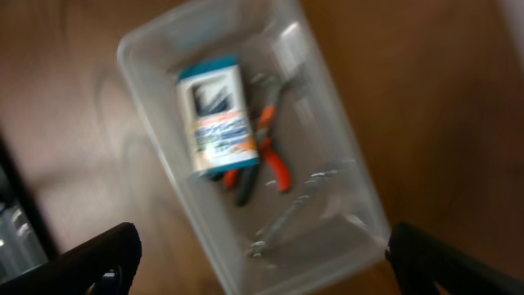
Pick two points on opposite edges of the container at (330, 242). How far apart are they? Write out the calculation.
Actual size ≈ 26.1 cm
Opposite edges: (171, 181), (342, 107)
Size in pixels = √((342 - 171)² + (181 - 107)²) = 186 px
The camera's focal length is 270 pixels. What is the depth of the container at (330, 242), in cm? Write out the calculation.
Depth = focal length · actual size / size in pixels = 270 · 26.1 / 186 = 37.9 cm
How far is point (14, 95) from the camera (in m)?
0.360
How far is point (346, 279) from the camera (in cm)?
38.9
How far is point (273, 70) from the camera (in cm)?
36.5
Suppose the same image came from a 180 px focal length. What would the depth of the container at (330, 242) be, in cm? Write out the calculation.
Depth = focal length · actual size / size in pixels = 180 · 26.1 / 186 = 25.3 cm
